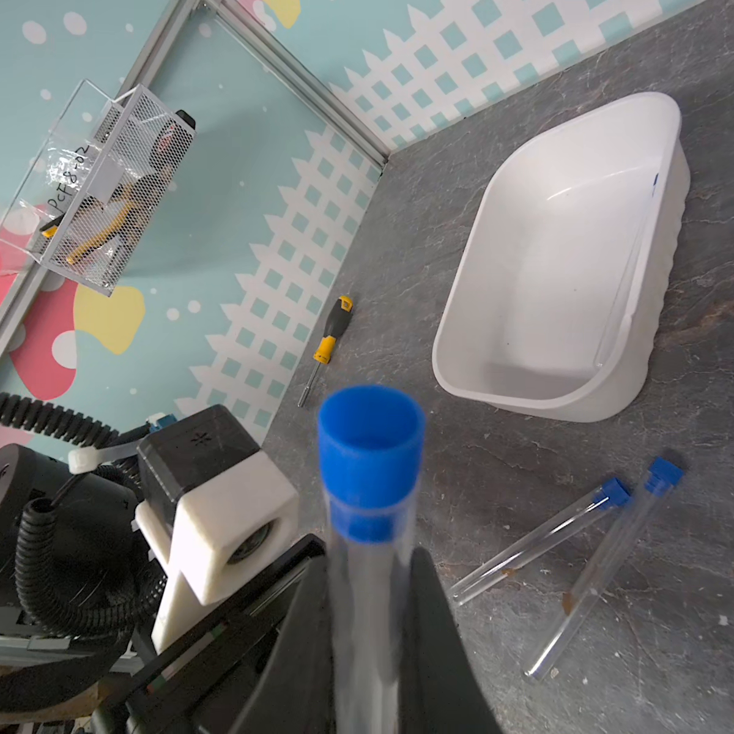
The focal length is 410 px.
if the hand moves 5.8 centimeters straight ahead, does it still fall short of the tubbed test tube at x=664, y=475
Yes.
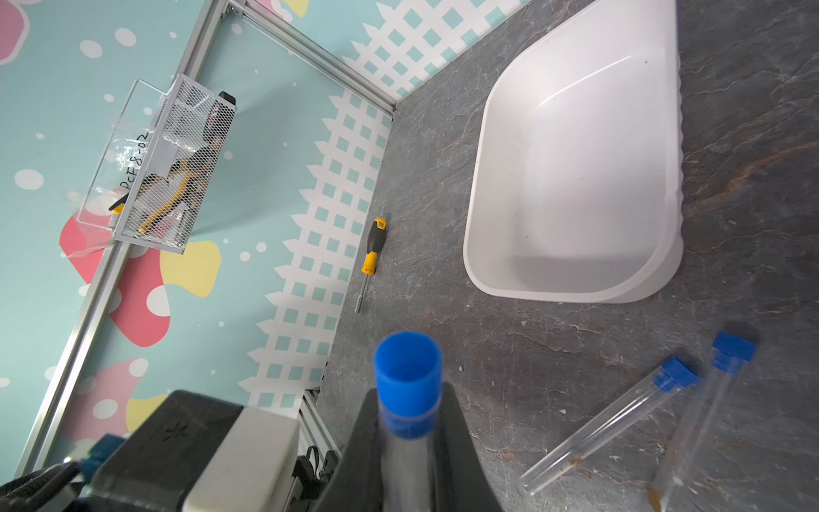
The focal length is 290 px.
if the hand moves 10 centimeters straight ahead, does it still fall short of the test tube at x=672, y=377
No.
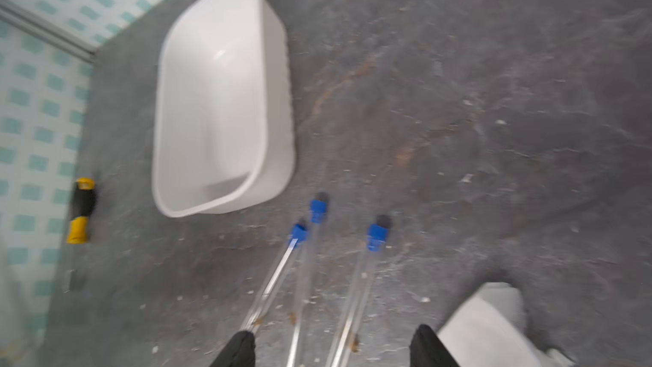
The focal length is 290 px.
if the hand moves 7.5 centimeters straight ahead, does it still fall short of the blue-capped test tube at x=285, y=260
Yes.
